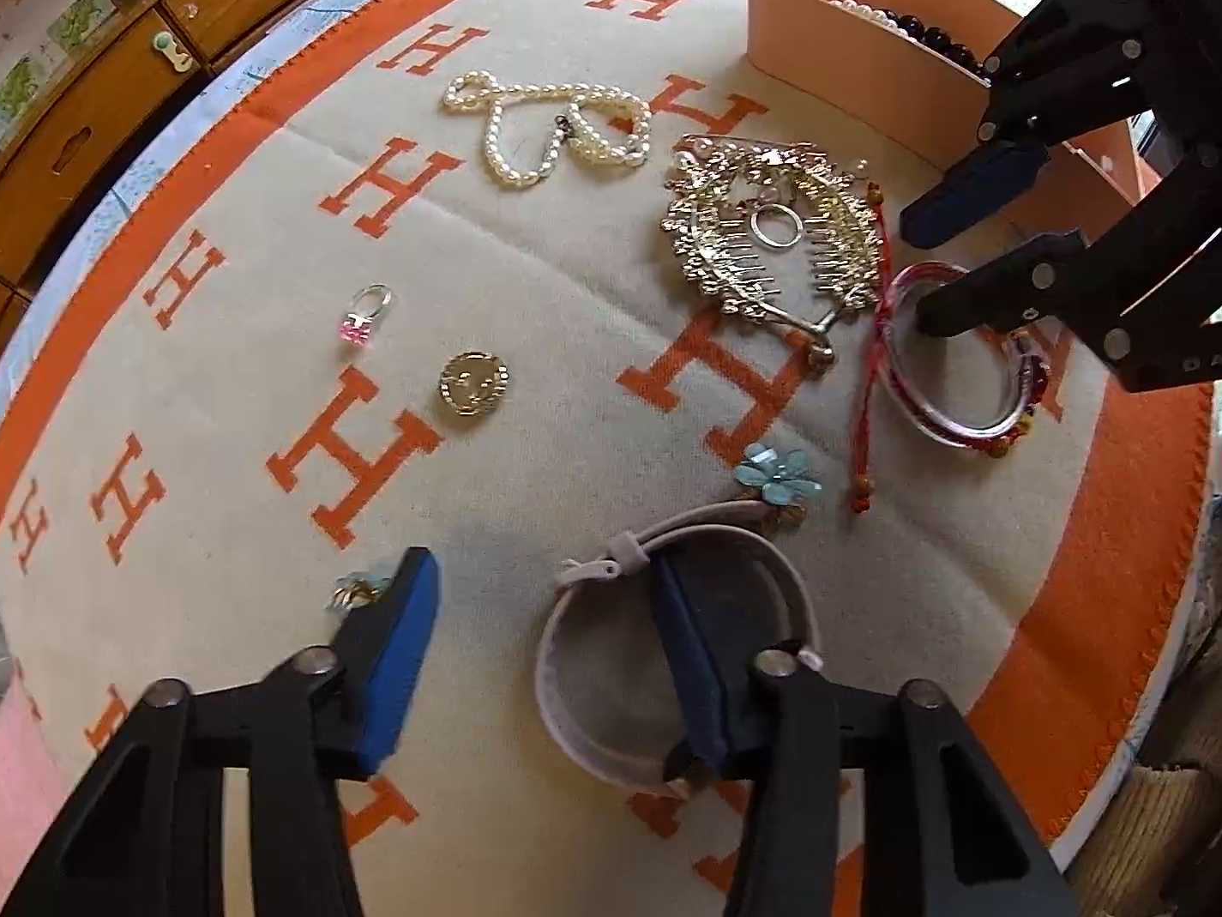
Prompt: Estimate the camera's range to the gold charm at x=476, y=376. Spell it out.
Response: Fifteen centimetres

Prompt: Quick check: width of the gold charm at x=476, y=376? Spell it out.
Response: Two centimetres

